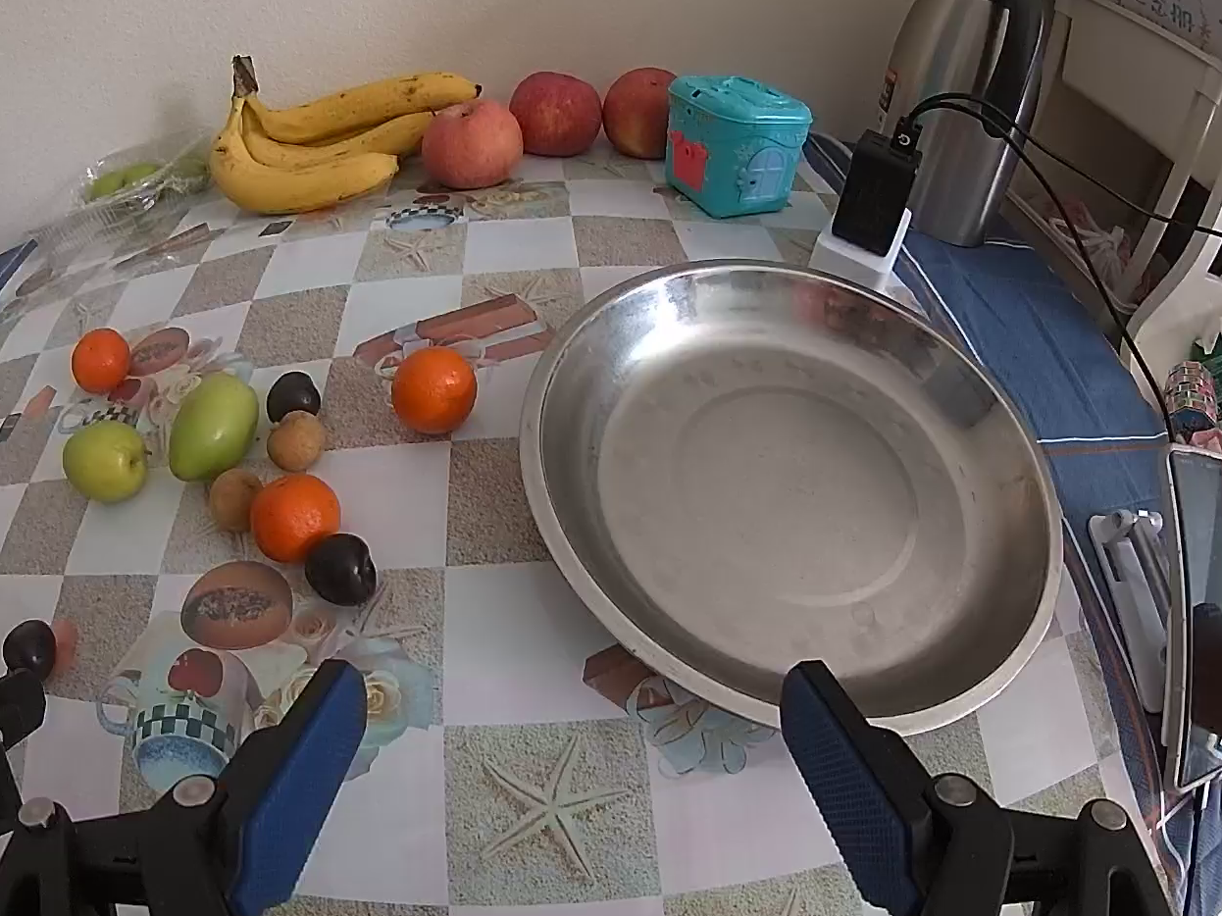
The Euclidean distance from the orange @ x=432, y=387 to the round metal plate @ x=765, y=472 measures 14.2 cm.
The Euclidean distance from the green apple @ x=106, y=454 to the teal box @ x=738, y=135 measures 38.3 cm.
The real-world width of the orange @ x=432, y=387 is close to 3.5 cm.
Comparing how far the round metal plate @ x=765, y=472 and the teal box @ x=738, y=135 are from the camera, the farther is the teal box.
